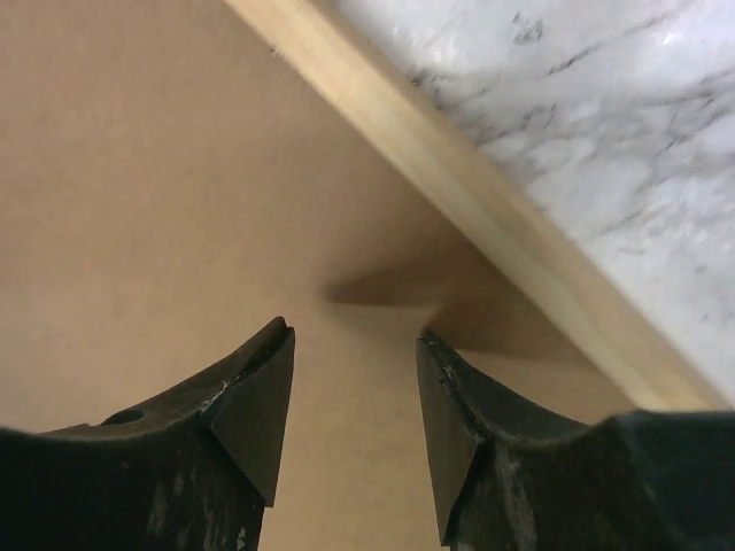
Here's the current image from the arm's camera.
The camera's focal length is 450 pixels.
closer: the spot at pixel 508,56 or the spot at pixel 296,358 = the spot at pixel 508,56
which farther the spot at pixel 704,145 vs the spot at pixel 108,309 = the spot at pixel 108,309
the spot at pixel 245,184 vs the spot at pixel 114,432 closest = the spot at pixel 114,432
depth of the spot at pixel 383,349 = 17.4 cm
